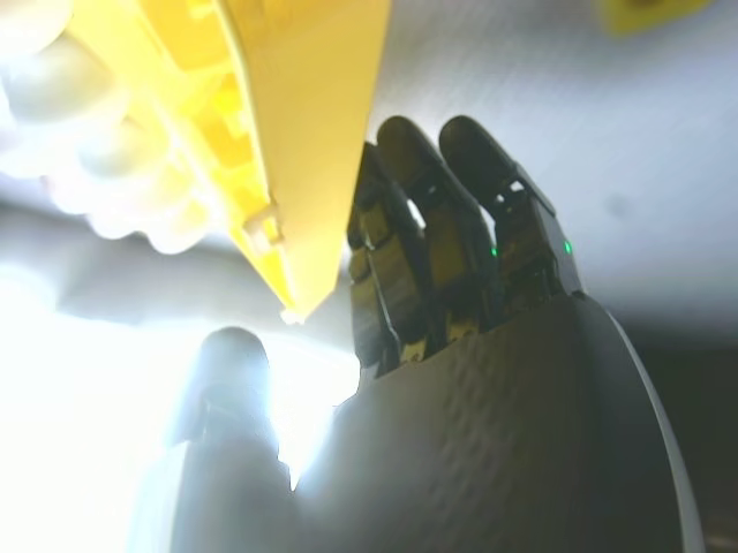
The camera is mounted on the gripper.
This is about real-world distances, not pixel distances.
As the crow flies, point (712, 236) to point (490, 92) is 17.9 centimetres.
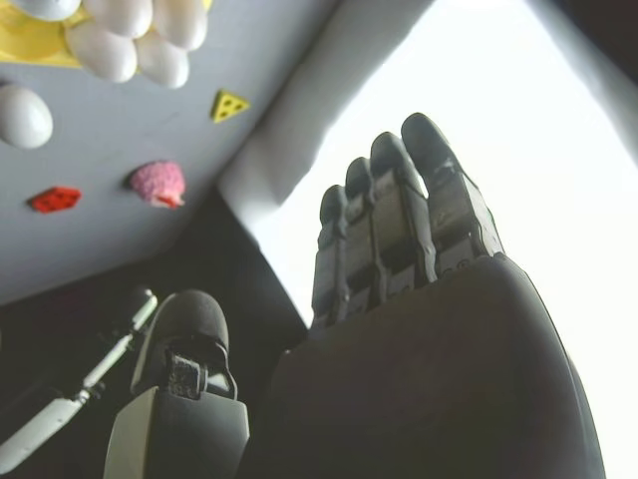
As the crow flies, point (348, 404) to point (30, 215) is 48.9 centimetres.
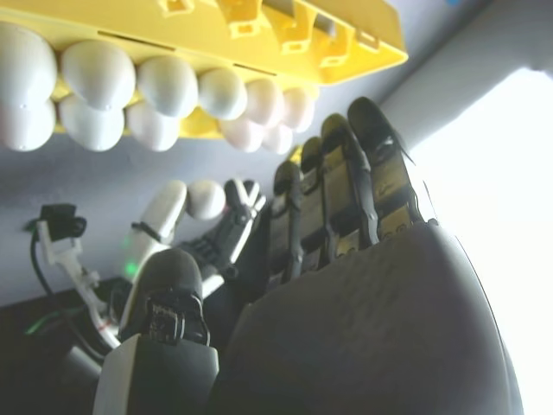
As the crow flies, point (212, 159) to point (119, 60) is 20.7 centimetres.
